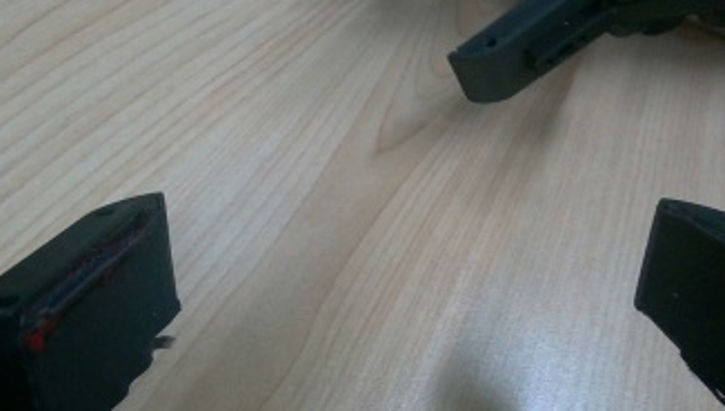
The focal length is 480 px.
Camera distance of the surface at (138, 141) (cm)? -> 14.3 centimetres.
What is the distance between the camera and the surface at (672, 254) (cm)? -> 8.0 centimetres.
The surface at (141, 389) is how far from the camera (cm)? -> 10.6 centimetres.
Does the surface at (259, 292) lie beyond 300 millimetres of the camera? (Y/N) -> N.
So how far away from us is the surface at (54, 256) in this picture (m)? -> 0.064 metres.
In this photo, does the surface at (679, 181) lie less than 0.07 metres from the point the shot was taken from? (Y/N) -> N.
